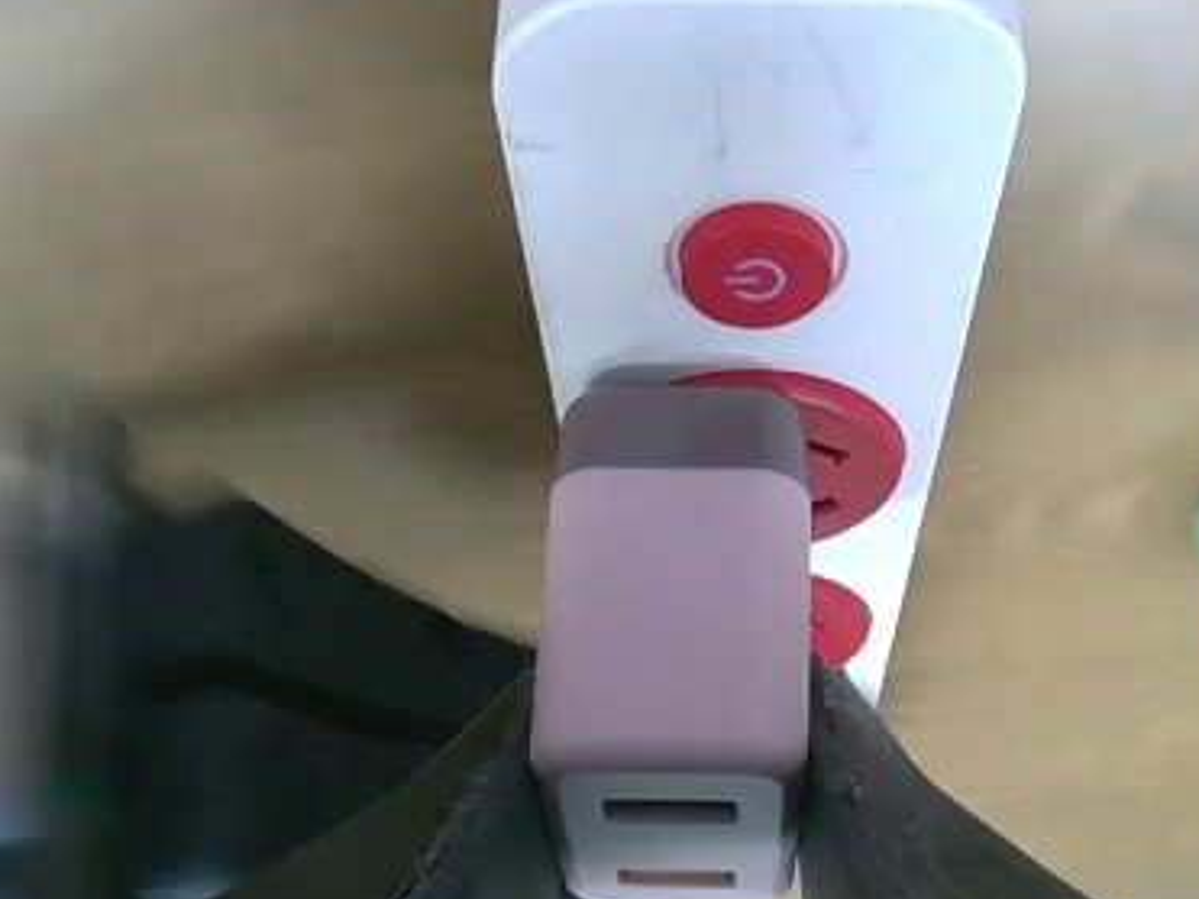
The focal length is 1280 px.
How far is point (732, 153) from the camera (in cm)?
11.5
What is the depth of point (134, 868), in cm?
14.2
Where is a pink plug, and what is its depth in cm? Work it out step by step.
Position in the image: (680, 512)
Edges: (540, 643), (805, 651)
Size in the image = √((805 - 540)² + (651 - 643)²) = 265 px
Actual size ≈ 2.6 cm
Depth = focal length × actual size / size in the image = 1280 × 2.6 / 265 = 12.6 cm
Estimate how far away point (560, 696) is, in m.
0.123
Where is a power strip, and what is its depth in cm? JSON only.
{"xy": [761, 121], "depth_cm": 11.2}
